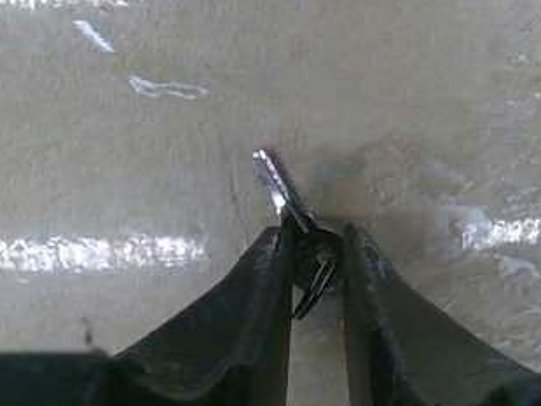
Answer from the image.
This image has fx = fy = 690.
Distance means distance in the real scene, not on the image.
point-to-point distance the point at (x=370, y=187)–the point at (x=46, y=284): 8 cm
estimated depth of the point at (x=46, y=284): 17 cm
Euclidean the point at (x=82, y=190)–the point at (x=377, y=229): 7 cm
Euclidean the point at (x=51, y=309)–the point at (x=171, y=94): 6 cm
the point at (x=225, y=250) depth: 16 cm
the point at (x=82, y=190) camera depth: 16 cm
